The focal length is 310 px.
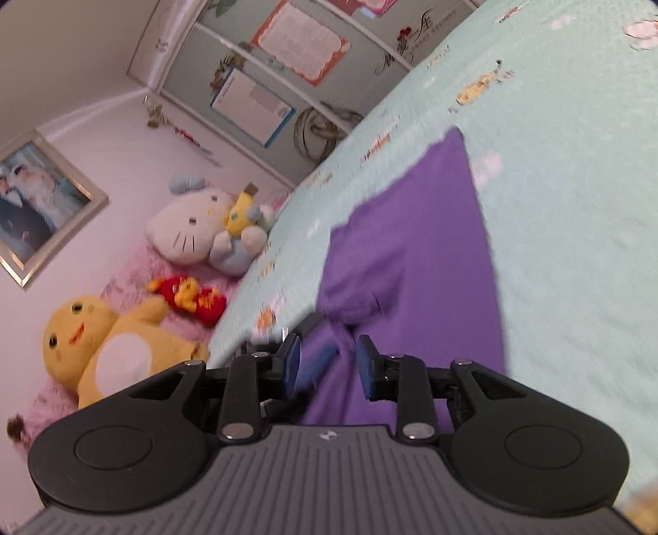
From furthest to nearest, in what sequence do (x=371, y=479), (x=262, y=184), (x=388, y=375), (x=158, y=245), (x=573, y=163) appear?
(x=262, y=184)
(x=158, y=245)
(x=573, y=163)
(x=388, y=375)
(x=371, y=479)

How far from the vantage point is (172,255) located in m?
1.24

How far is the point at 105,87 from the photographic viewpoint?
170.8 centimetres

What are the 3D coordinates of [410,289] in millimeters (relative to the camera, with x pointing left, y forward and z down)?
(-63, 240, 17)

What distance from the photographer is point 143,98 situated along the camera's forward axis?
1947 mm

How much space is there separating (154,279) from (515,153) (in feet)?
4.67

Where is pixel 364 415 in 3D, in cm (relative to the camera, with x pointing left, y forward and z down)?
(-2.4, 20.4, 10.6)

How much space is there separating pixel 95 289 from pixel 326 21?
7.143ft

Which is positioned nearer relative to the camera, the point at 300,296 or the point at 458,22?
the point at 300,296

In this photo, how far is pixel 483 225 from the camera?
0.21 meters

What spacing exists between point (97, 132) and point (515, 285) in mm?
2412

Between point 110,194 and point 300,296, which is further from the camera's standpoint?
point 110,194

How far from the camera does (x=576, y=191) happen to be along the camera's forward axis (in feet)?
0.49

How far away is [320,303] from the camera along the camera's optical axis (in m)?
0.40

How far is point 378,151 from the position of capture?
663 mm

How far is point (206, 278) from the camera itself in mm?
1363

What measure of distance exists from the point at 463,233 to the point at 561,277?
100 mm

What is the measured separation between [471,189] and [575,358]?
0.19m

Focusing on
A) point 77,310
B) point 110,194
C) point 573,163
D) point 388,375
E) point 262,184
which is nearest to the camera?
point 388,375

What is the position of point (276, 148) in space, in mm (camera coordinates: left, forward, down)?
(454, 2363, -995)

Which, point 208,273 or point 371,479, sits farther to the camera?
point 208,273

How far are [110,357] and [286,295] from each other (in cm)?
66.9

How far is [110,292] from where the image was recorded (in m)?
1.09
